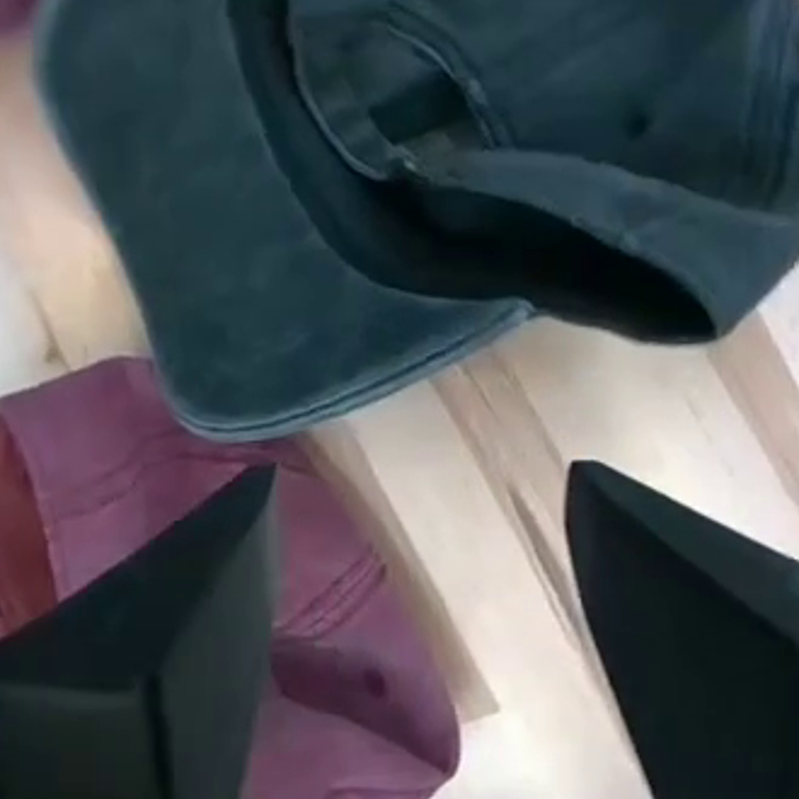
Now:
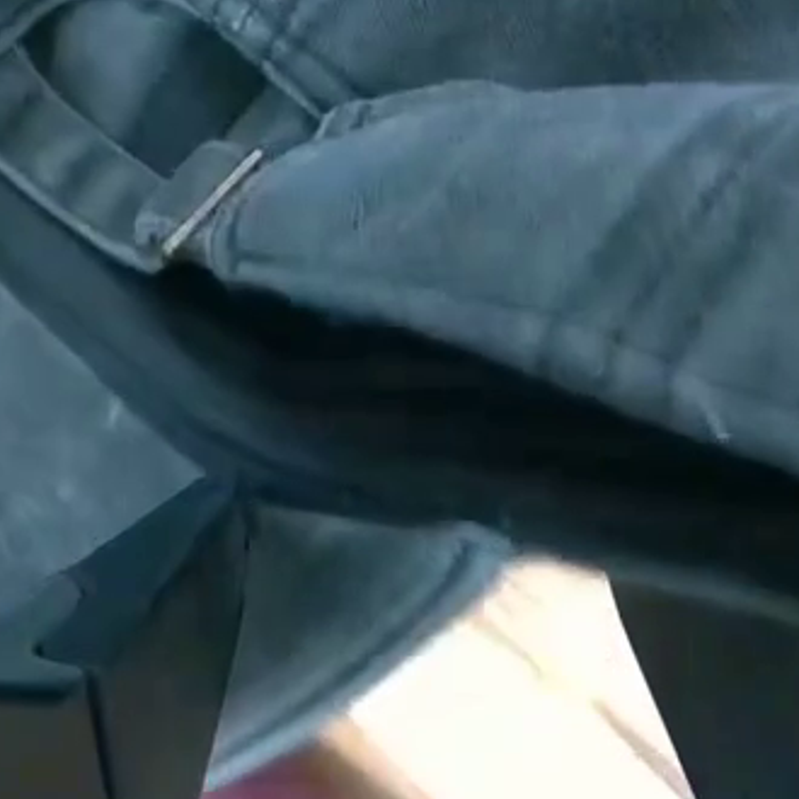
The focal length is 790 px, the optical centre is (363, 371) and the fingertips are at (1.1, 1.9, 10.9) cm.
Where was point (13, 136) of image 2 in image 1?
[322, 85]
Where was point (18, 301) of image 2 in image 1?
[278, 166]
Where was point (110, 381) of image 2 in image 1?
[314, 219]
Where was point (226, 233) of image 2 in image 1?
[447, 170]
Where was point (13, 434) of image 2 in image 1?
[230, 235]
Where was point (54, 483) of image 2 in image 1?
[248, 272]
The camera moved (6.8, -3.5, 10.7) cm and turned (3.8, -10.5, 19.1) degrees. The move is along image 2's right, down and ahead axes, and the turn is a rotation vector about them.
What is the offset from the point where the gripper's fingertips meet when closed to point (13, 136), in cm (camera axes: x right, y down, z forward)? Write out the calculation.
Same point in image 1: (322, 85)
Lens distortion: small
Without the rotation = (322, 85) rotated by (-3.8, 10.5, -19.1) degrees = (383, 148)
Parallax in x = 383 − 13 = 370 px
Pixels from centre = 383 − 363 = 20 px
Depth = (focal length × move right − pixels from centre × move ahead) ÷ parallax = (790 × 6.8 − 20 × 10.7) ÷ 370 = (5372 − 214) ÷ 370 = 5158 ÷ 370 = 13.9 cm
Right of the camera = (x − centre x) × depth ÷ focal length = (13 − 363) × 13.9 ÷ 790 = -6.2 cm
Down from the camera = (y − centre y) × depth ÷ focal length = (136 − 371) × 13.9 ÷ 790 = -4.1 cm
Offset = (right, down, depth) − fingertips = (-6.2, -4.1, 13.9) − (1.1, 1.9, 10.9) = (-7.3, -6.0, 3.0) cm
Between the fingers? no
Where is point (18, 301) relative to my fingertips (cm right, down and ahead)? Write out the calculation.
Same point in image 1: (278, 166)
Lens distortion: small
Without the rotation = (278, 166) rotated by (-3.8, 10.5, -19.1) degrees = (368, 236)
Parallax in x = 368 − 18 = 350 px
Pixels from centre = 368 − 363 = 5 px
Depth = (focal length × move right − pixels from centre × move ahead) ÷ parallax = (790 × 6.8 − 5 × 10.7) ÷ 350 = (5372 − 53.5) ÷ 350 = 5318.5 ÷ 350 = 15.2 cm
Right of the camera = (x − centre x) × depth ÷ focal length = (18 − 363) × 15.2 ÷ 790 = -6.6 cm
Down from the camera = (y − centre y) × depth ÷ focal length = (301 − 371) × 15.2 ÷ 790 = -1.3 cm
Offset = (right, down, depth) − fingertips = (-6.6, -1.3, 15.2) − (1.1, 1.9, 10.9) = (-7.7, -3.2, 4.3) cm
Between the fingers? no
